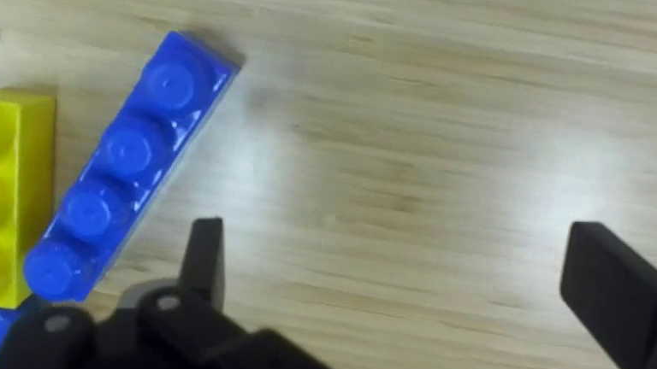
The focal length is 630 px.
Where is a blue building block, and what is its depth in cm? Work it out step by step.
Pixel: (187, 74)
Edge pixels: (45, 297), (204, 47)
Span in pixels = √((204 - 45)² + (297 - 47)²) = 296 px
Actual span ≈ 12.5 cm
Distance = focal length · actual span / span in pixels = 630 · 12.5 / 296 = 26.6 cm
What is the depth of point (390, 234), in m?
0.309
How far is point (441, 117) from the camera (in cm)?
29.5
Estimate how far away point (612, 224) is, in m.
0.302
